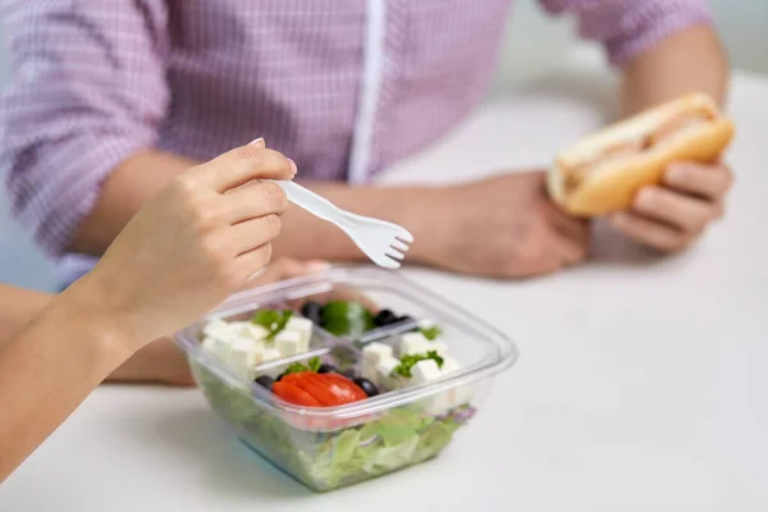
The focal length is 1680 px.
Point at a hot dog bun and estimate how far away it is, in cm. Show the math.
Position in the image: (636, 154)
Opposite edges: (551, 195), (722, 114)
Apparent size = √((722 - 551)² + (195 - 114)²) = 189 px
True size ≈ 13.1 cm
Depth = focal length × true size / apparent size = 1680 × 13.1 / 189 = 116.4 cm
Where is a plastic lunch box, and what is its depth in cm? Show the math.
Position in the image: (361, 421)
Opposite edges: (205, 396), (515, 360)
Apparent size = √((515 - 205)² + (396 - 360)²) = 312 px
True size ≈ 16.3 cm
Depth = focal length × true size / apparent size = 1680 × 16.3 / 312 = 87.8 cm
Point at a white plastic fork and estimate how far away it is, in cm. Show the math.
Position in the image: (356, 227)
Opposite edges: (274, 181), (405, 255)
Apparent size = √((405 - 274)² + (255 - 181)²) = 150 px
True size ≈ 7.8 cm
Depth = focal length × true size / apparent size = 1680 × 7.8 / 150 = 87.4 cm
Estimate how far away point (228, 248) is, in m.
0.78
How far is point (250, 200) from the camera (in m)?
0.80
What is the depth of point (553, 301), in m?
1.11
